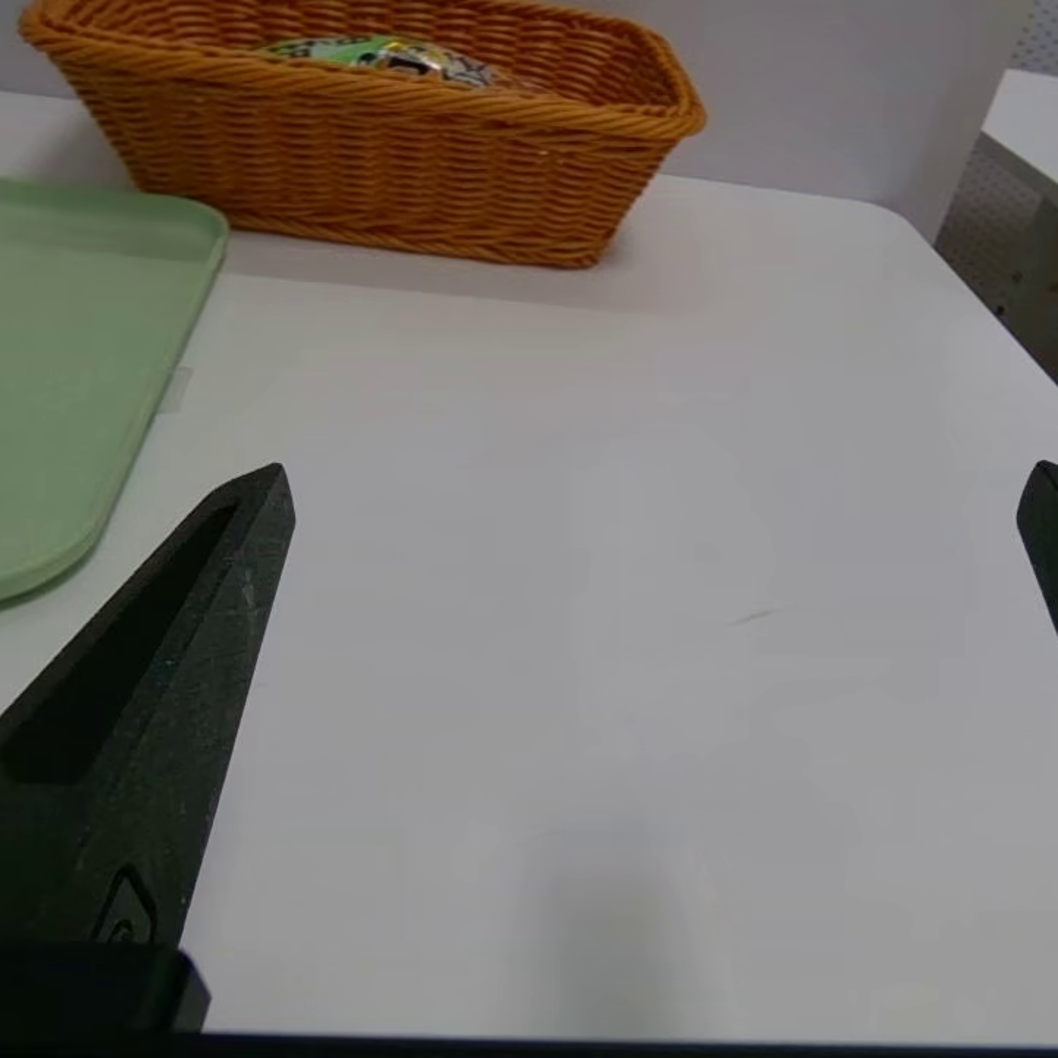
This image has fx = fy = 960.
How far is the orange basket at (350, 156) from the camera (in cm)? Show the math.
Real size ≈ 25.6 cm
Opposite edges: (81, 97), (674, 144)
Apparent size = √((674 - 81)² + (144 - 97)²) = 595 px
Depth = focal length × real size / apparent size = 960 × 25.6 / 595 = 41.3 cm
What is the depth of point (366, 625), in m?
0.277
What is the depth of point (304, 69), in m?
0.385
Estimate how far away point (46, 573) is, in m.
0.266
